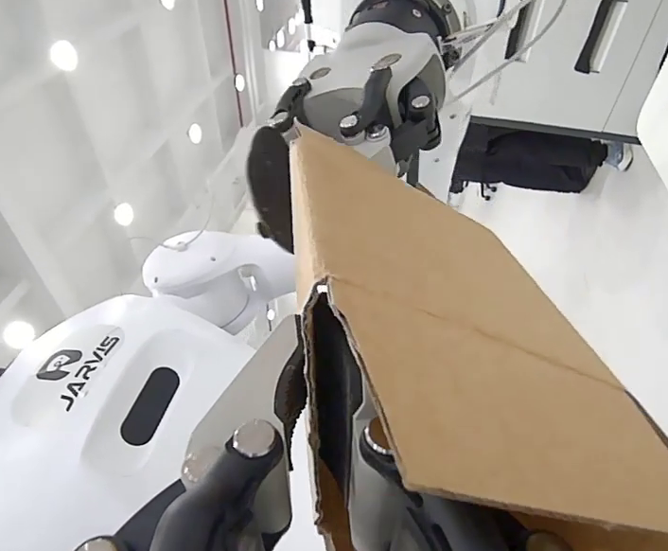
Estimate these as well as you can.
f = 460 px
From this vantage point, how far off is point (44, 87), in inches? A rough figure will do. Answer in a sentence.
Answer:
Point (44, 87) has a depth from the camera of 157 inches.
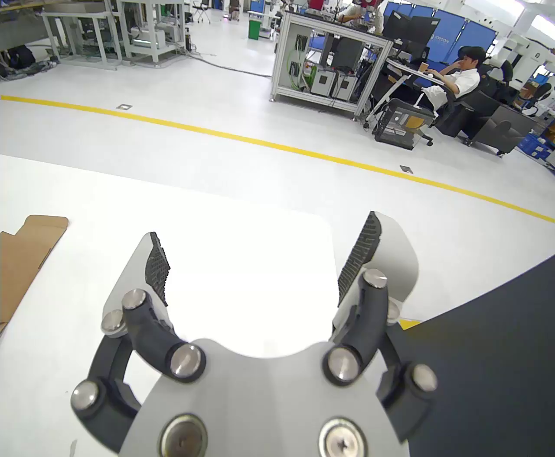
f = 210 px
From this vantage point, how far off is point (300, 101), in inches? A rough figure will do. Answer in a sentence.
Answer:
Point (300, 101) has a depth from the camera of 109 inches.
